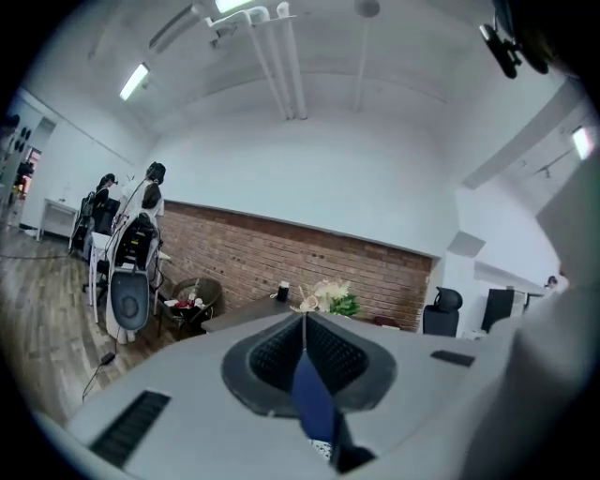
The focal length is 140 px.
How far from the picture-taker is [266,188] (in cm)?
141.5

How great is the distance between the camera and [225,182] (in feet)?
5.042

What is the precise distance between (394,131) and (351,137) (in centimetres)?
54.3

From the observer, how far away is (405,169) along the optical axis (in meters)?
1.162

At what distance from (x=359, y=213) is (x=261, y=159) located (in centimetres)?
123.5

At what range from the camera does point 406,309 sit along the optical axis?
1052mm

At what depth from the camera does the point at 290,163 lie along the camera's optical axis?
139.9 centimetres

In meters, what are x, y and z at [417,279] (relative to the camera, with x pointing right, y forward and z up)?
(1.079, 1.070, -0.364)

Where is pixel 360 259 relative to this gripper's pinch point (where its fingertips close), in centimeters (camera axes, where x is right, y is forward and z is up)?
(51.7, 108.3, -11.2)

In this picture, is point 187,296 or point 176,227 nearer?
point 187,296

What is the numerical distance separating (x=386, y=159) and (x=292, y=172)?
0.996 metres

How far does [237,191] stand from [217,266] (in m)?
0.872

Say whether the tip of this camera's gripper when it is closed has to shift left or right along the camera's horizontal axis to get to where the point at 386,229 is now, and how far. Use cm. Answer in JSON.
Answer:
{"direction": "right", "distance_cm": 75.9}

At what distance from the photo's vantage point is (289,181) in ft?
4.515

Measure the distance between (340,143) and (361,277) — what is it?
4.541ft

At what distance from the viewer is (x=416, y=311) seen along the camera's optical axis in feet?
3.372

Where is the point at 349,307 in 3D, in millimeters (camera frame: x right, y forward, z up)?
(187, 505, -263)

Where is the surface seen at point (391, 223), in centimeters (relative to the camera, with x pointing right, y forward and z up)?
(81.8, 115.3, 15.5)

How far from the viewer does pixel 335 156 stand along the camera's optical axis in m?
1.317

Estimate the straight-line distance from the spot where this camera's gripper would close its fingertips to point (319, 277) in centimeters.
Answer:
115.8

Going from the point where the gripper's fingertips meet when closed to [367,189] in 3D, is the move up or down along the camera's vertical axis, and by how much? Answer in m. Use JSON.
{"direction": "up", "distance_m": 0.534}

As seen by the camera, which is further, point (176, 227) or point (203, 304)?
point (176, 227)

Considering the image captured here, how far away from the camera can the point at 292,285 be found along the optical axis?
1250 millimetres

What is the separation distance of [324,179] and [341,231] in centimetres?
53.6
